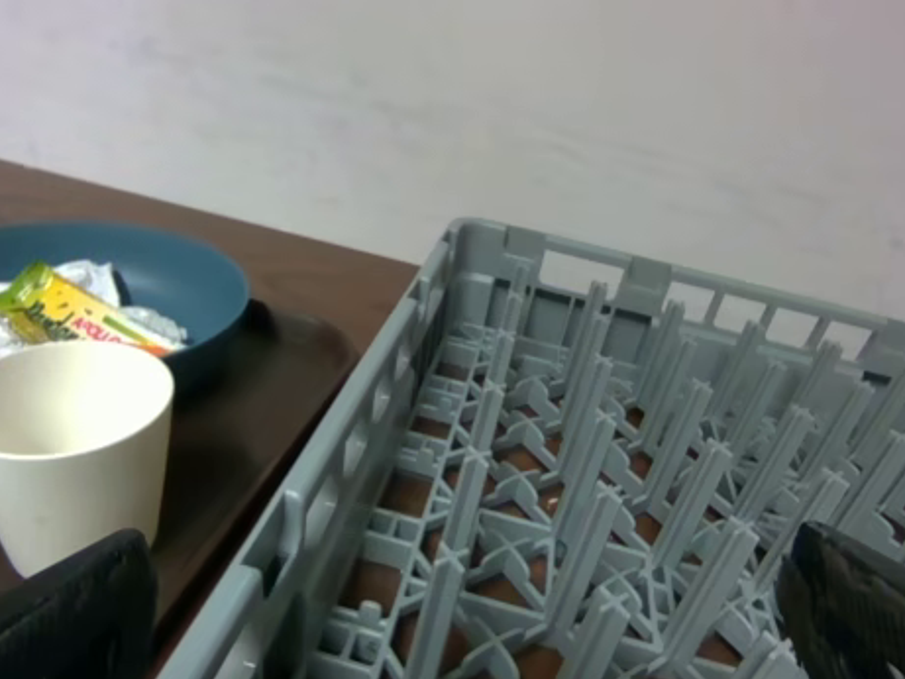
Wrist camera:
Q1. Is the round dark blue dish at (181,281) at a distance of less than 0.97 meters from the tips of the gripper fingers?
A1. Yes.

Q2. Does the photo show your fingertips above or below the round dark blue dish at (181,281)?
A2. Below.

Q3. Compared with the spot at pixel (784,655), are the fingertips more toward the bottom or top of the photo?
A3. Top.

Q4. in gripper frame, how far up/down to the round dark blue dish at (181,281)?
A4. Down 0.075 meters.

